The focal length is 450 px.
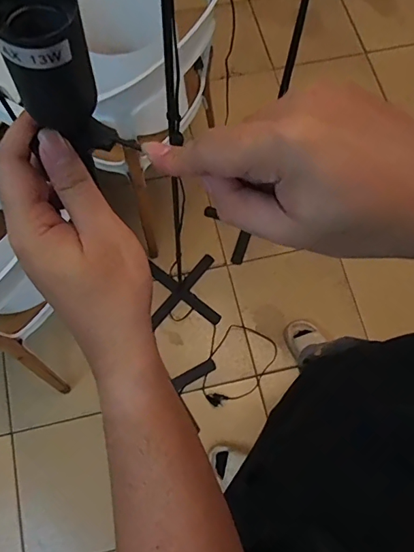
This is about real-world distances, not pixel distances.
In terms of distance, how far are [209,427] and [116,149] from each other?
0.92 meters

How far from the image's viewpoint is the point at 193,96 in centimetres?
134.1

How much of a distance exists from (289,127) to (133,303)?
4.86 inches

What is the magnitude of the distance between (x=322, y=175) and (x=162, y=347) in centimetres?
142.2

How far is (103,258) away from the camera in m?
0.24

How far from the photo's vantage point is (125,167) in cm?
127.1

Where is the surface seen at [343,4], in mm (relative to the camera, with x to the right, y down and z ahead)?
(652, -1296, 2246)

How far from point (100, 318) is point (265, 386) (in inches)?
54.94

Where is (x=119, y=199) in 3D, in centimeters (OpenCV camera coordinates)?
(-25.6, -22.2, 132.3)

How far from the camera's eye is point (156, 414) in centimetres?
26.5

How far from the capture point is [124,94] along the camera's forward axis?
3.470ft

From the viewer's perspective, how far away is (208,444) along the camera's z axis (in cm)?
146.1

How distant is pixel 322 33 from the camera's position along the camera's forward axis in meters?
2.08

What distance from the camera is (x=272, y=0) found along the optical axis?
244.2 centimetres

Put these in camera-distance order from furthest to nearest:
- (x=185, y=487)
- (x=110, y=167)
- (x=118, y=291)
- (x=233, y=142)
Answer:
1. (x=110, y=167)
2. (x=185, y=487)
3. (x=118, y=291)
4. (x=233, y=142)

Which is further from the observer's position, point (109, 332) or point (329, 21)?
point (329, 21)

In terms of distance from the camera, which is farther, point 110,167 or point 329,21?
point 329,21

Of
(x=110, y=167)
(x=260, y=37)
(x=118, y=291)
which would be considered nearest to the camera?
(x=118, y=291)

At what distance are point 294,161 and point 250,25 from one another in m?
2.19

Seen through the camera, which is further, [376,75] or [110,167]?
[376,75]

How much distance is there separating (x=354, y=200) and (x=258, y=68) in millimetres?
2048

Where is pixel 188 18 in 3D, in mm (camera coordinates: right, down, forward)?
(-89, -1239, 2250)

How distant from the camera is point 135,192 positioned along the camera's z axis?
132.6 cm
